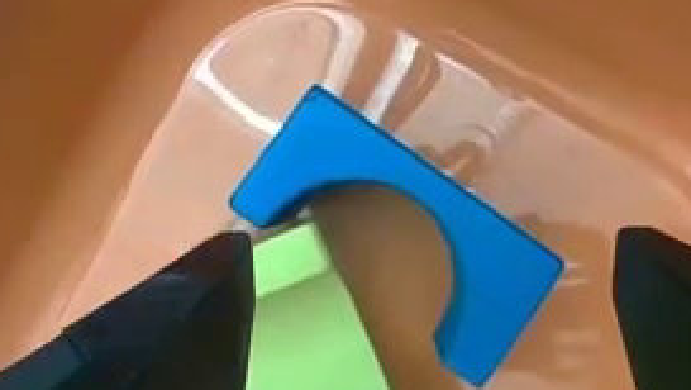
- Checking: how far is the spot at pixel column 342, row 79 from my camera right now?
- 18.4cm
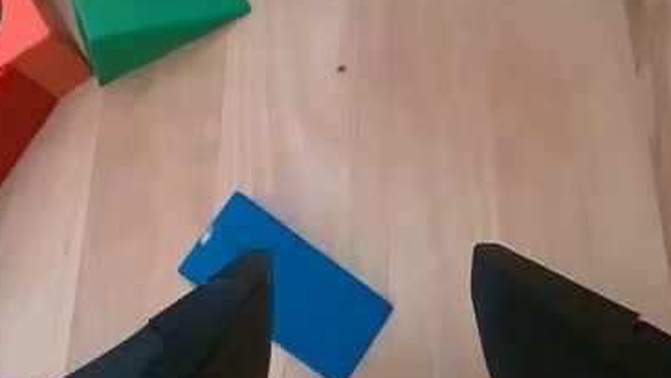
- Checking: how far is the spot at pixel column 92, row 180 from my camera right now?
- 21.0cm
